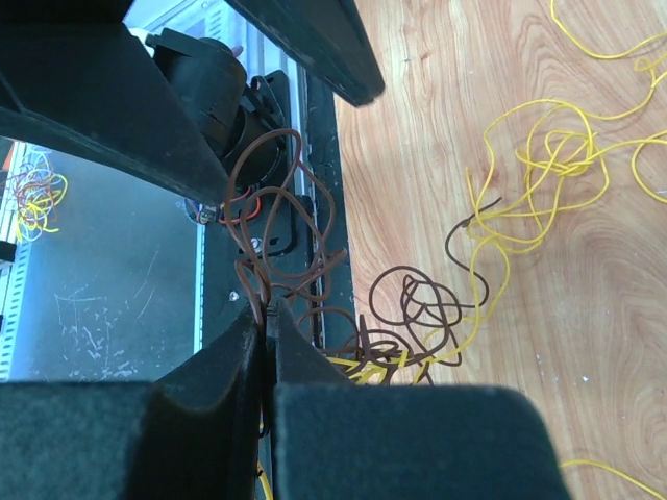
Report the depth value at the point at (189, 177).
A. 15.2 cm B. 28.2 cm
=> A
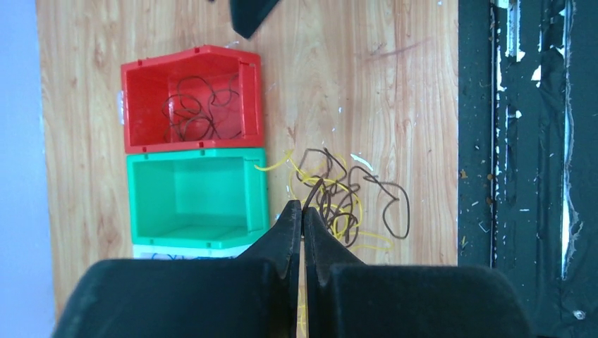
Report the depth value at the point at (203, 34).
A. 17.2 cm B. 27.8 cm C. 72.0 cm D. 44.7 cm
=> D
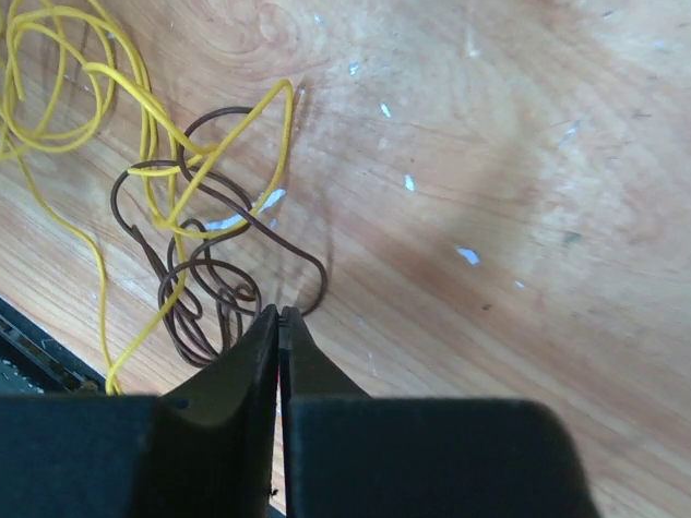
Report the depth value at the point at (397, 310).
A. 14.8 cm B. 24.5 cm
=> A
